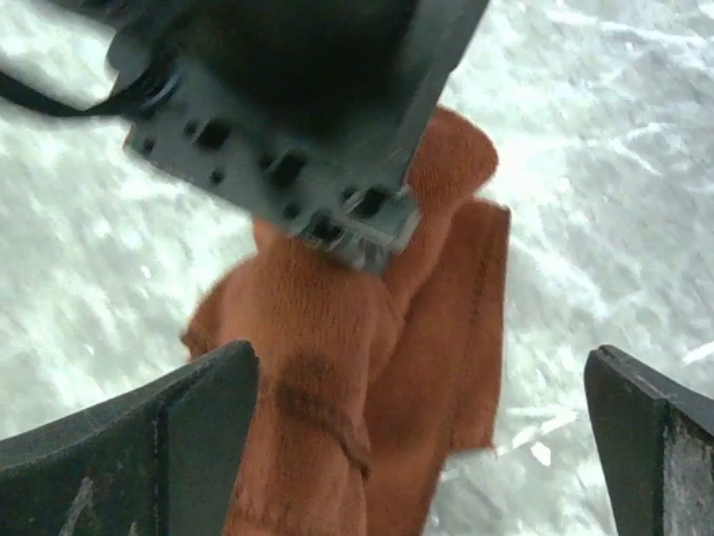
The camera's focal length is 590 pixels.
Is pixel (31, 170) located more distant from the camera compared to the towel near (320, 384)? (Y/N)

Y

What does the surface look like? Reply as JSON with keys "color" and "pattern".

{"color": "light grey", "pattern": "marbled with white streaks"}

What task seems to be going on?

picking up or handling a cloth

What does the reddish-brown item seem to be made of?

It seems to be made of soft fabric.

